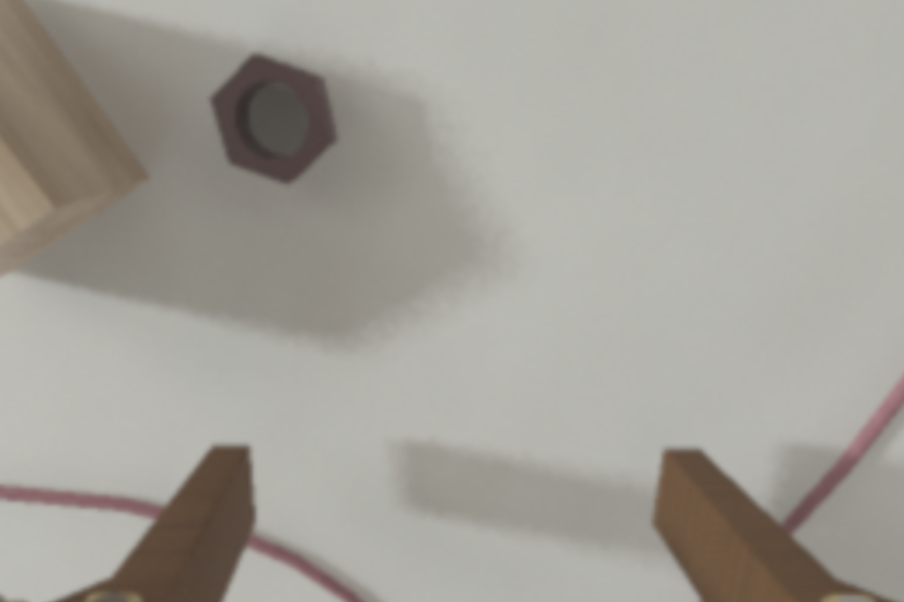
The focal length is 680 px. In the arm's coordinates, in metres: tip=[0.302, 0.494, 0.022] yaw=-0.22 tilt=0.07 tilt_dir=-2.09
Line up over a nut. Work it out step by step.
Nut: pixel (240, 119)
Spot straight below the gripper: (453, 443)
Gap right in the picture: about -0.042 m
Gap up in the picture: about 0.069 m
Picture right, in the arm's axes = (cos(yaw), sin(yaw)) = (cos(-0.22), sin(-0.22)) = (0.976, -0.218)
Picture up, in the arm's axes = (-sin(yaw), cos(yaw)) = (0.218, 0.976)
Move = gap right * picture right + gap up * picture up = -0.042 * (0.976, -0.218) + 0.069 * (0.218, 0.976) = (-0.026, 0.076) m
Target = tip + move = (0.302, 0.494) + (-0.026, 0.076) = (0.276, 0.570) m
Distance to move = sqrt((-0.026)^2 + 0.076^2) = 0.080 m
Lined up already (within 0.02 m)? 0.080 >= 0.02, so no
